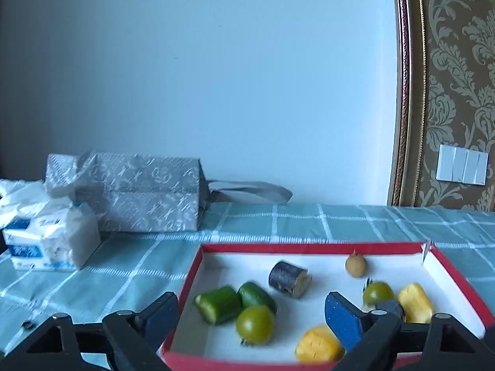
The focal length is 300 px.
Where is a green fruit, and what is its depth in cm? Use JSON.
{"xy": [256, 322], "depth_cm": 24.3}
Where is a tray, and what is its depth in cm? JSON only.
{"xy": [236, 259], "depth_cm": 37.6}
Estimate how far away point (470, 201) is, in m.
0.648
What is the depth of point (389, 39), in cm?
54.6
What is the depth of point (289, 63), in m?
0.630
